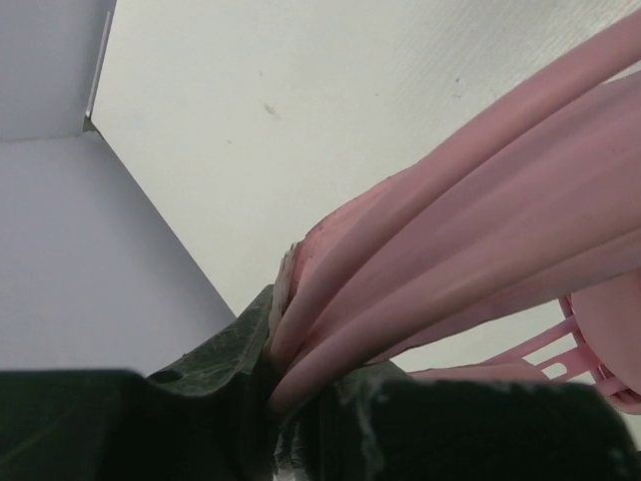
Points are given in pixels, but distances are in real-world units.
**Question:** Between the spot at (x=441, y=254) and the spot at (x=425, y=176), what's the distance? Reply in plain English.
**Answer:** ~1.5 centimetres

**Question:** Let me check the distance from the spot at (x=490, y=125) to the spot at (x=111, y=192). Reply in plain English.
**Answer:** Close to 68.1 centimetres.

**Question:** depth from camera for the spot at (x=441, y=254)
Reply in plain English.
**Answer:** Somewhere near 8.4 centimetres.

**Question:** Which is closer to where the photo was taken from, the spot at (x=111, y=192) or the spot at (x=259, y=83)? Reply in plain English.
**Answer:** It looks like the spot at (x=259, y=83) is nearer.

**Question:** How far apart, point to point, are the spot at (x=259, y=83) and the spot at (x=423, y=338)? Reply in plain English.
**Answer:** Around 40.9 centimetres, point to point.

